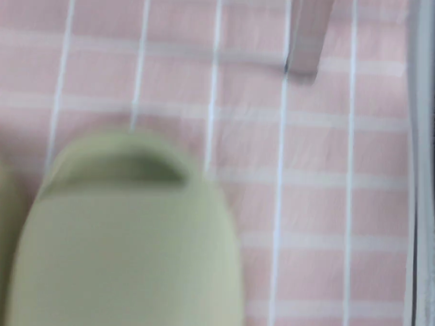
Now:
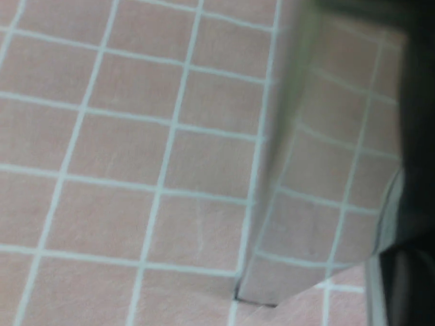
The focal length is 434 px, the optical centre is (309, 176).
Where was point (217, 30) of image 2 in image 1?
out of view
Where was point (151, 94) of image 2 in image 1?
out of view
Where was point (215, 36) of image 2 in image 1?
out of view
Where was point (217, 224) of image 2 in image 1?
[258, 34]
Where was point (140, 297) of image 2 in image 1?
[211, 87]
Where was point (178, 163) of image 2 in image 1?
out of view
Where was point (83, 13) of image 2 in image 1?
out of view
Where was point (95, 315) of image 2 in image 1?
[182, 99]
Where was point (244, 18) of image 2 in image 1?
out of view
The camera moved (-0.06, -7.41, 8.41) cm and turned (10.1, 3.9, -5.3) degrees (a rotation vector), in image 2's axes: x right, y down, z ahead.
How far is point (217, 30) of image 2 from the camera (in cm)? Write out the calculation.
In image 1: out of view, so can't triangulate
Depth by eye ≈ 27.1 cm
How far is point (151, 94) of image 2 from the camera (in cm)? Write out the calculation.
In image 1: out of view, so can't triangulate
Depth by eye ≈ 24.8 cm
